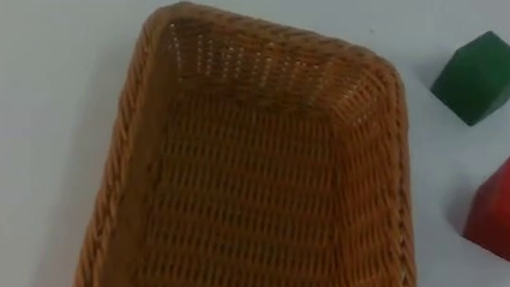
Q: width of the green cube? In centimetres, please. Answer in JSON.
A: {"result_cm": 6.9}
Q: What distance separates the green cube from the camera? In centimetres, please. Answer in JSON.
A: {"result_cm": 59.0}
